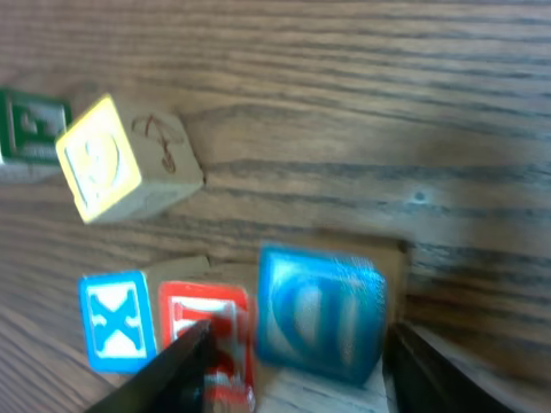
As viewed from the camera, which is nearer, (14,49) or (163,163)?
(163,163)

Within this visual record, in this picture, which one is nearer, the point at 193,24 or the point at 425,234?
the point at 425,234

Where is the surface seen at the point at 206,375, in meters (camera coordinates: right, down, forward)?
(-0.016, 0.039, 0.087)

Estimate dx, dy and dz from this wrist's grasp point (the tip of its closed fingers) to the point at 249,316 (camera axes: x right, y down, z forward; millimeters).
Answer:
(-13, -6, 1)

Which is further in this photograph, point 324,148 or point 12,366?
point 12,366

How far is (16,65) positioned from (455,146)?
20.3 cm

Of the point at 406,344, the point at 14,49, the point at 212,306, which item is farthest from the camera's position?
the point at 14,49

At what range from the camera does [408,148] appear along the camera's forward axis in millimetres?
106

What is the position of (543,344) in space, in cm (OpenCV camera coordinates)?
(7.0, 3.6, 9.2)

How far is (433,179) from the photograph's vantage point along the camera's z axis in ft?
0.337

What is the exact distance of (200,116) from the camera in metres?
0.139

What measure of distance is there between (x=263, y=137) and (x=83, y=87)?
94mm

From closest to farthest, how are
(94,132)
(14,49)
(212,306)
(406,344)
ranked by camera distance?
(406,344), (212,306), (94,132), (14,49)

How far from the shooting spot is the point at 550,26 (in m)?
0.089

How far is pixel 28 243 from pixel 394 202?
17.7 cm

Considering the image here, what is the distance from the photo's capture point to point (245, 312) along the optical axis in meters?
0.096

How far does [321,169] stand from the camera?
0.118 m

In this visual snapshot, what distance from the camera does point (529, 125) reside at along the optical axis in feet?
0.300

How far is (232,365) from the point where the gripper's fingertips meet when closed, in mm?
19

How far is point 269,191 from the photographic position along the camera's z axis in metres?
0.127

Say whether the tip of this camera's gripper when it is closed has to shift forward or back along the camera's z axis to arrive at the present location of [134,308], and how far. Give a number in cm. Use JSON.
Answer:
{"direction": "forward", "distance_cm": 2.0}

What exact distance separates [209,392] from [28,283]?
0.146 m

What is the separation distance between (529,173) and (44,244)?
20.0cm

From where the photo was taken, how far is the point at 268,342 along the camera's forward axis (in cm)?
9.3

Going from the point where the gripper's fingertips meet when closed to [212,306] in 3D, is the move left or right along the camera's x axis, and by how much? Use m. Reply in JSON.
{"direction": "left", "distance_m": 0.022}

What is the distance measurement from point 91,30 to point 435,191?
0.156 meters

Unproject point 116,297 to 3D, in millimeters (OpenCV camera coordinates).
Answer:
(-49, 28, 118)
